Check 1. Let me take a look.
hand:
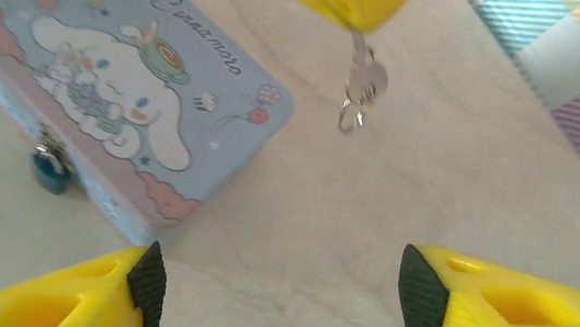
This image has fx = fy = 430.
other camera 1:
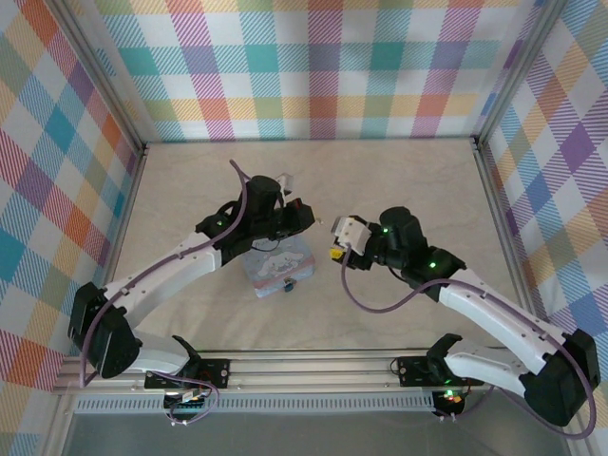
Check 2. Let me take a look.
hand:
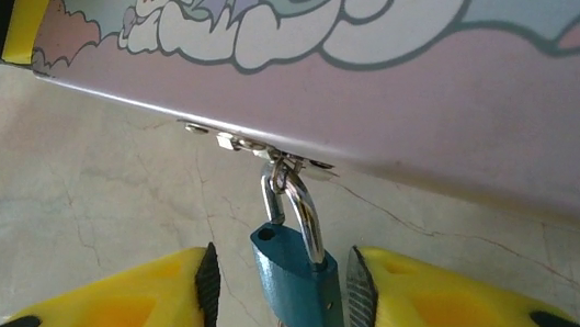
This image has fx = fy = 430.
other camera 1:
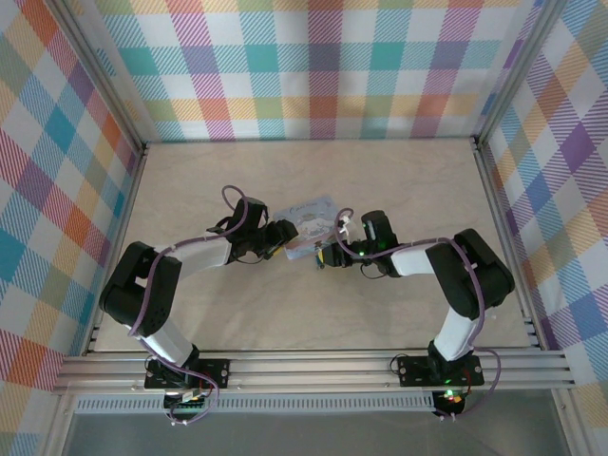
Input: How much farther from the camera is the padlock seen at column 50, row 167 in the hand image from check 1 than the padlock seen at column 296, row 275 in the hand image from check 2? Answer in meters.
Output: 0.161
